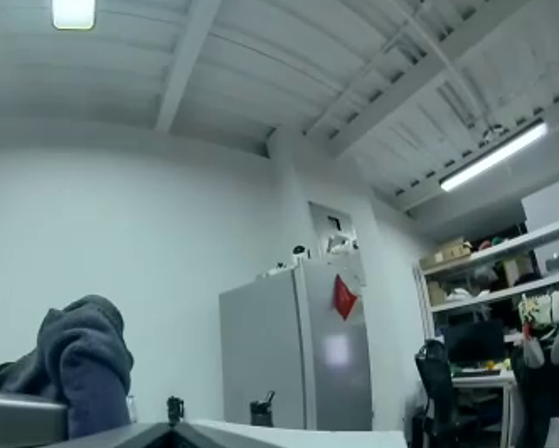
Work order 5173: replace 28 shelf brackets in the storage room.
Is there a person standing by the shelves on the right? No, nobody is standing by the shelves.
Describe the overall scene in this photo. This is a low, upward-looking view of a room with pale walls and a beamed, corrugated ceiling. A tall grey cabinet with something red on its side stands near the middle, and bunched-up dark fabric is at the lower left. On the right are loaded shelves, a desk with a dark screen and black chairs.
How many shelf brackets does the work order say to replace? The work order says to replace 28 shelf brackets.
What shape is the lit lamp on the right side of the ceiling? A long, thin bar
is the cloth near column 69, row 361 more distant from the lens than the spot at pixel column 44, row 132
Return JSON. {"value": false}
